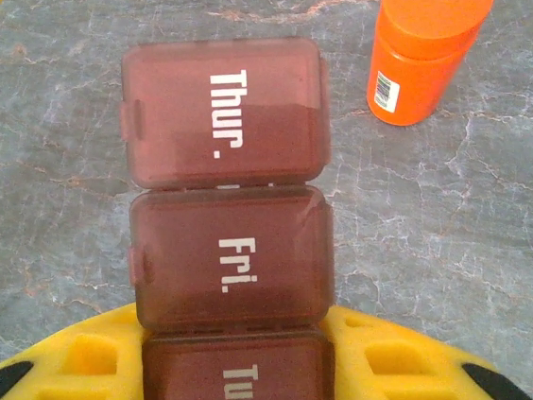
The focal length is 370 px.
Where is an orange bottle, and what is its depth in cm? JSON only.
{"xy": [438, 1], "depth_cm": 18.0}
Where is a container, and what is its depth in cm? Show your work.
Pixel: (217, 113)
Opposite edges: (121, 118), (327, 109)
Size in the image = √((327 - 121)² + (118 - 109)²) = 206 px
Real size ≈ 4.0 cm
Depth = focal length · real size / size in the image = 370 · 4.0 / 206 = 7.2 cm
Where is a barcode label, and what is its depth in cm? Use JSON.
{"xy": [387, 89], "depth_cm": 23.5}
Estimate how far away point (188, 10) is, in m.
0.356
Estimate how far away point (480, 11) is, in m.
0.174
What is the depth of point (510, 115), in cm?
26.1
